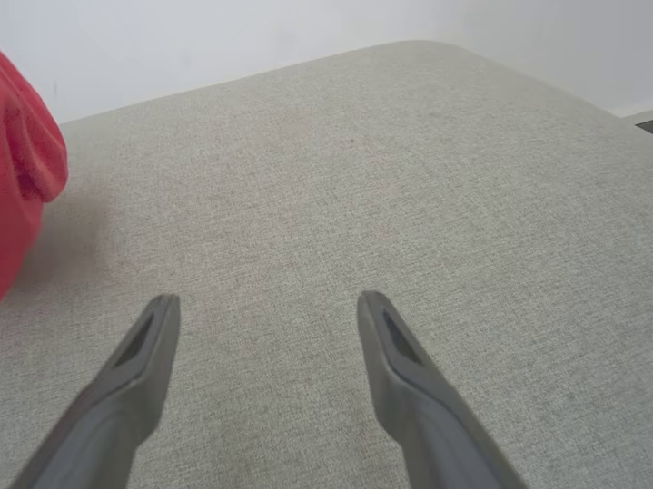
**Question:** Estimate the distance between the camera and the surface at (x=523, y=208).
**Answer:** 253 mm.

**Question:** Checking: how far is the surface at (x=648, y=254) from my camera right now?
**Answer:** 223 mm.

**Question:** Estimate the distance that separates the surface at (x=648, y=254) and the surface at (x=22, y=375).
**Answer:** 302 mm.

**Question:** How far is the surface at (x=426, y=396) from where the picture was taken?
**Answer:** 80 mm.

